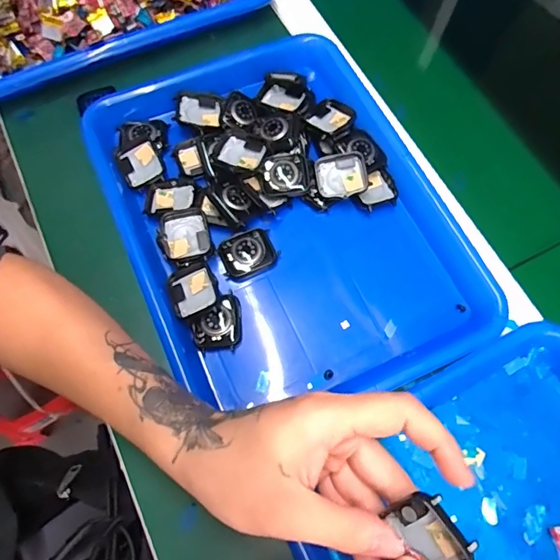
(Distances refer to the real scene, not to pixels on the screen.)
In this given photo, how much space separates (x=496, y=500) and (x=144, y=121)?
42.3 centimetres

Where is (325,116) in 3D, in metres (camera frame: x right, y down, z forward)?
(0.042, -0.150, 0.414)

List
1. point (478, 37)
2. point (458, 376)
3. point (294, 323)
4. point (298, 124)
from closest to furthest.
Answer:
point (458, 376) → point (294, 323) → point (298, 124) → point (478, 37)

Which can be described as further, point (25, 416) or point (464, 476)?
point (25, 416)

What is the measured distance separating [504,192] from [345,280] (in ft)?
2.194

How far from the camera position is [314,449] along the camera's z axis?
0.211 metres

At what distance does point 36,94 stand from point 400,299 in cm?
39.7

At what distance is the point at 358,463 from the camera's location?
8.91 inches

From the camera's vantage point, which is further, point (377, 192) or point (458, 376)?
point (377, 192)

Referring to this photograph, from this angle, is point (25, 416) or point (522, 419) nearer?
point (522, 419)

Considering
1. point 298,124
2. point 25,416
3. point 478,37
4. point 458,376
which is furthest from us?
point 478,37

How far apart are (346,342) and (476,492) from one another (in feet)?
0.446

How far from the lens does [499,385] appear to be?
33.7 centimetres

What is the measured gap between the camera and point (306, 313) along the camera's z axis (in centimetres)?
36.0

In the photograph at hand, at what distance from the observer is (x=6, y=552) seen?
0.316m

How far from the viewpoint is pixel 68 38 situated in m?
0.429

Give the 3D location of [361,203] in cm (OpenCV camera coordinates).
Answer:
(7.0, -6.6, 38.6)

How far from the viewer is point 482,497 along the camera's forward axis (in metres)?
0.310

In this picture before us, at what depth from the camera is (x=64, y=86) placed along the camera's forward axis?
446 millimetres

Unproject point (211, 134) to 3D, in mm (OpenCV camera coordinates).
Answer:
(-61, -129, 400)

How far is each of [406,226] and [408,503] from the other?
23.6 centimetres

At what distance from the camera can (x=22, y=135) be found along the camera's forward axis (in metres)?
0.449

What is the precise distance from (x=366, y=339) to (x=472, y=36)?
1460 millimetres
